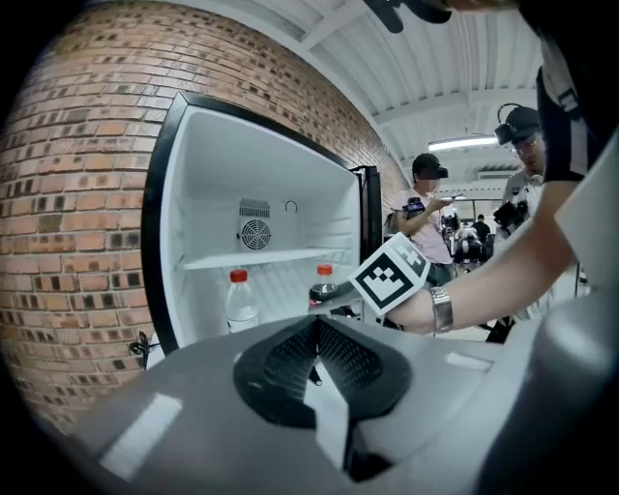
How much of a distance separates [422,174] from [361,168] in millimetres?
864

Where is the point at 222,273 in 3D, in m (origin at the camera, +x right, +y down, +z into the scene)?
(-0.226, 0.070, 0.329)

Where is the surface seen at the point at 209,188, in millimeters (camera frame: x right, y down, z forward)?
(-250, -138, 296)

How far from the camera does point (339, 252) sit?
399 millimetres

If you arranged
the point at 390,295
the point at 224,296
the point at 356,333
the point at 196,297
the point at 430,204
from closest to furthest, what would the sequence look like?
the point at 356,333, the point at 390,295, the point at 196,297, the point at 224,296, the point at 430,204

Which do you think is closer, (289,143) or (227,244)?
(289,143)

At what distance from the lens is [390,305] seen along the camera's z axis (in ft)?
0.493

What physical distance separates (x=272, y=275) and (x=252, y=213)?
0.623ft

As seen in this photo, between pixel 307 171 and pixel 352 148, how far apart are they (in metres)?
1.102

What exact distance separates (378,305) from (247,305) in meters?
0.224

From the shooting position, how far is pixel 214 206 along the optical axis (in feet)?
1.010

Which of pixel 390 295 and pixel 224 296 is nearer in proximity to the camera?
pixel 390 295

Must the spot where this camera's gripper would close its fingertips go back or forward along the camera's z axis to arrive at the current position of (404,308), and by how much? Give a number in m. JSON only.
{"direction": "forward", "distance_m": 0.042}

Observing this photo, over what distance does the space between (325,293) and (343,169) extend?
27.8 centimetres

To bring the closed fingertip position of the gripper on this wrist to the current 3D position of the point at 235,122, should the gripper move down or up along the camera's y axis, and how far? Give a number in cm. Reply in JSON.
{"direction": "up", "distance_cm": 22.1}

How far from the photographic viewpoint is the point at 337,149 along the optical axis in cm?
94.8

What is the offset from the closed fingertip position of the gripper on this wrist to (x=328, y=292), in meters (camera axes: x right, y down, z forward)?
(0.020, 0.034, 0.150)

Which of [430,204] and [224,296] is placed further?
[430,204]

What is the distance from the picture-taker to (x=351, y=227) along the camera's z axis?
0.373 metres

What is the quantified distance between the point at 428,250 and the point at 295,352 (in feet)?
3.695

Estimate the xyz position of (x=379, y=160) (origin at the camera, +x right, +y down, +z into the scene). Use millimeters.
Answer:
(842, -1070, 1607)

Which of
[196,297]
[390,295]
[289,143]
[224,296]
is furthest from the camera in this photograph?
[224,296]

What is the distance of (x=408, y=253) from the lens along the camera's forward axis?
0.161 m

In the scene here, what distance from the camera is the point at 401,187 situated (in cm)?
249.6

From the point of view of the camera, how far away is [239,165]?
10.25 inches

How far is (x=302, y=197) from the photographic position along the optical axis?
478mm

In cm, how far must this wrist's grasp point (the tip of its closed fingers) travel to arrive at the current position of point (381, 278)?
8.7
